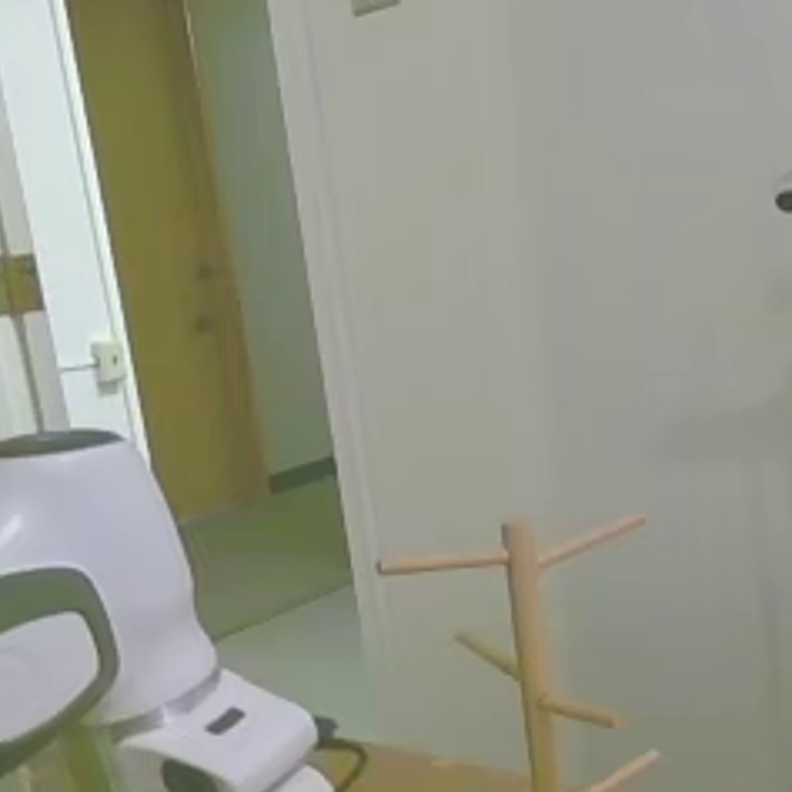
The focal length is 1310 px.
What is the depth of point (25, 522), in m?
0.568
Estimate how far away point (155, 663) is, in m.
0.614
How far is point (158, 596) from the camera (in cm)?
60.7
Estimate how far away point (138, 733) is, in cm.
61.5
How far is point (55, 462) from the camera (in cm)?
57.6
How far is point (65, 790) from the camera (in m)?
0.697
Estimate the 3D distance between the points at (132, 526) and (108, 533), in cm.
1.2
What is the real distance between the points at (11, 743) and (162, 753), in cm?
8.2
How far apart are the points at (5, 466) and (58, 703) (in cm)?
10.8
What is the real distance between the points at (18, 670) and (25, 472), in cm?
8.9
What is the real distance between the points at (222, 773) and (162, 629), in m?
0.073
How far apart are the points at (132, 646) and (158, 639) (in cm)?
1.4
